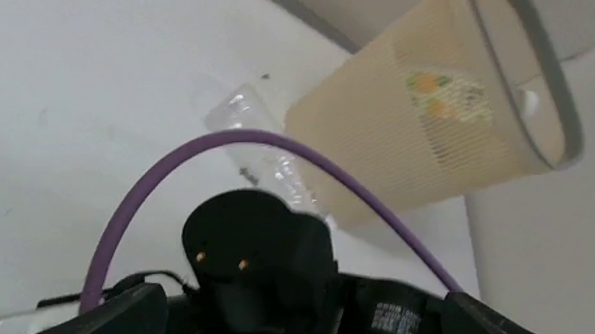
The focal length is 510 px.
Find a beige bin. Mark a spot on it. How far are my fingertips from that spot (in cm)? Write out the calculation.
Where the fingertips would meet: pixel (301, 299), depth: about 14.9 cm
Beige bin: pixel (454, 106), depth: about 53.5 cm
Forward = object depth - fingertip depth = 53.5 - 14.9 = 38.6 cm
Right of the fingertips: about 14.4 cm
Down from the fingertips: about -15.9 cm
Distance = sqrt(forward^2 + right^2 + down^2) = sqrt(38.6^2 + 14.4^2 + (-15.9)^2) = 44.2 cm
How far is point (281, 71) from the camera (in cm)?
73.7
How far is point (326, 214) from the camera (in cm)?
70.7
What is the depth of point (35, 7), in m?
0.493
